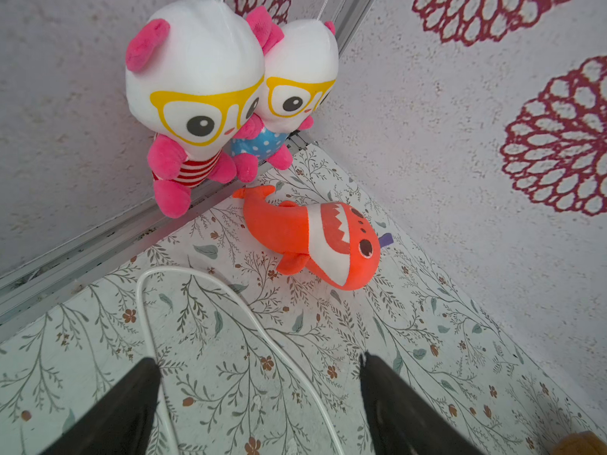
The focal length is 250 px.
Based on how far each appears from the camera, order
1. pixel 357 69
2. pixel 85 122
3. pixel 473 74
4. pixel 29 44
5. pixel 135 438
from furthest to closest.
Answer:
pixel 357 69
pixel 473 74
pixel 85 122
pixel 29 44
pixel 135 438

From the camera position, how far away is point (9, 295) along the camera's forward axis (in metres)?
0.222

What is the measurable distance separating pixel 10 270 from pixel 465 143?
635 millimetres

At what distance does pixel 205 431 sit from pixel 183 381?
0.047m

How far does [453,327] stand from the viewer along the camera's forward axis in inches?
18.70

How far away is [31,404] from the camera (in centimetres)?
17.9

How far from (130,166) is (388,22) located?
0.425 meters

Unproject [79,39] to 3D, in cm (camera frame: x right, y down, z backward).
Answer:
(-15.9, -12.6, -15.8)

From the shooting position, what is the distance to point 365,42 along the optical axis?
436 millimetres

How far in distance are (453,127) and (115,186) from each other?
0.502m

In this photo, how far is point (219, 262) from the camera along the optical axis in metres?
0.318

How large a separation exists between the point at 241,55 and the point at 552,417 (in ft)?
2.226

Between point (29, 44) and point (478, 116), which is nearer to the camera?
point (29, 44)

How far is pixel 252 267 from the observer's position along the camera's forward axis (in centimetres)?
33.9

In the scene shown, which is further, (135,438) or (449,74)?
(449,74)

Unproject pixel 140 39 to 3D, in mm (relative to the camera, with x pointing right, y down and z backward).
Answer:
(-97, -105, -138)

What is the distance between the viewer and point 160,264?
0.280 metres

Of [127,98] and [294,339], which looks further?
[294,339]

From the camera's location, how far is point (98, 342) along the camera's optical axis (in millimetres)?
219

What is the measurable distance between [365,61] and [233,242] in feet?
1.192

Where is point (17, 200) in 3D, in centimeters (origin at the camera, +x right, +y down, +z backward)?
(-26.2, -2.3, -19.6)

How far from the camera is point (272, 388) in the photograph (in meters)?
0.281

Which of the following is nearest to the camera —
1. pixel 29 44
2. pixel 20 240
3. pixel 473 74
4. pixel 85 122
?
pixel 29 44
